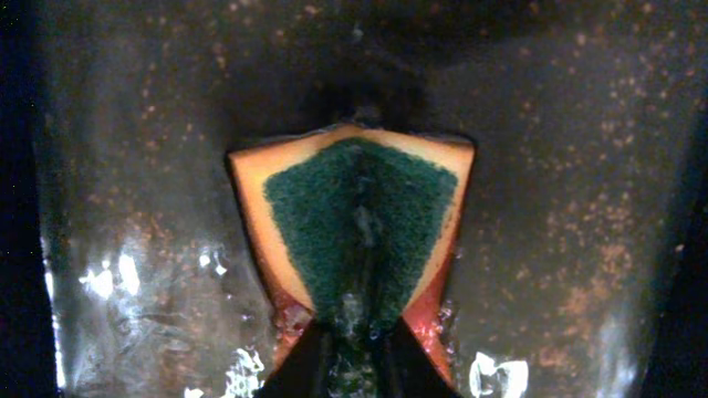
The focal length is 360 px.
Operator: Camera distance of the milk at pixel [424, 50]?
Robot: No milk in this image.
Operator: Say the depth of point [419, 128].
Robot: 94 millimeters.
Operator: What's the length of the vector from point [410, 75] to point [237, 380]?
Robot: 102 millimeters.
